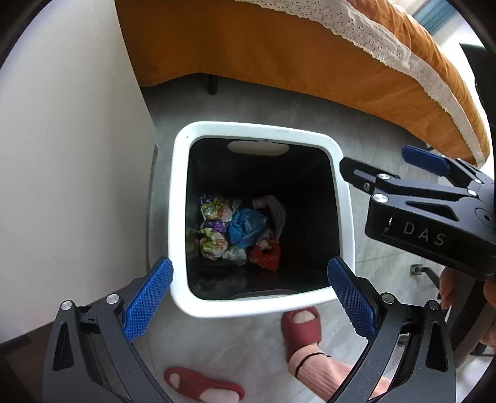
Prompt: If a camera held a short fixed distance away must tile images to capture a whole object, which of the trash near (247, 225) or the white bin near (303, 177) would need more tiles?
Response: The white bin.

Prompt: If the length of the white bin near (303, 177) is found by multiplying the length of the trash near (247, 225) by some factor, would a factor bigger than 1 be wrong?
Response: No.

